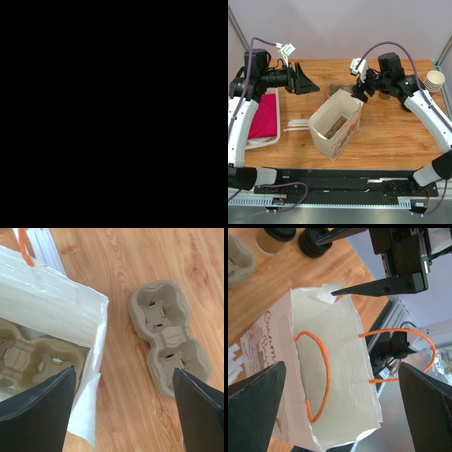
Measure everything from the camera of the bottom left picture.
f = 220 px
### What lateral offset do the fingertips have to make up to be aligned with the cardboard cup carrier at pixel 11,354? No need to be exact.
Looks like 19cm to the left.

